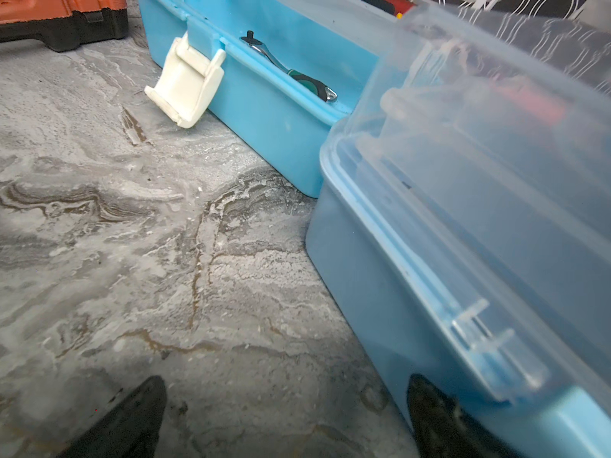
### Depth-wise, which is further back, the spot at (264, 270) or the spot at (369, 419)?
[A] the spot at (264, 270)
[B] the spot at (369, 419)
A

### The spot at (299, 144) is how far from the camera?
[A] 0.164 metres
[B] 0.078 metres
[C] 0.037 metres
A

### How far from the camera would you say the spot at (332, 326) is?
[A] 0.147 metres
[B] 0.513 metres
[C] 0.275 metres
A

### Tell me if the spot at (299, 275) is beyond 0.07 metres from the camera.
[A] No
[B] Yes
B

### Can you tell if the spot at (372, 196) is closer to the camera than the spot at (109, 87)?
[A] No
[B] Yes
B

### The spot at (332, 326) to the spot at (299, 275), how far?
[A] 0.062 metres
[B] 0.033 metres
B

